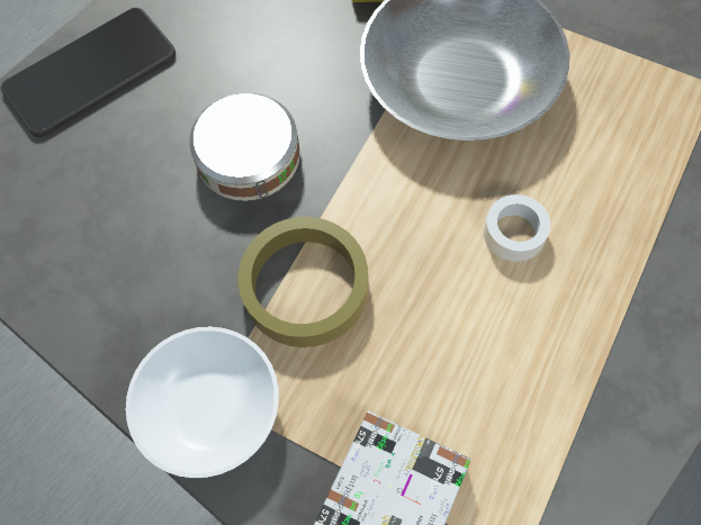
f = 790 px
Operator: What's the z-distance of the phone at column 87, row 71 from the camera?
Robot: about 67.5 centimetres
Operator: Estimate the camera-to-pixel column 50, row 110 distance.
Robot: about 65.9 centimetres
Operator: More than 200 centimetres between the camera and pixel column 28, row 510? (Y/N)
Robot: N
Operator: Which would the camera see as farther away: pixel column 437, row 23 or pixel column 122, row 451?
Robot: pixel column 122, row 451
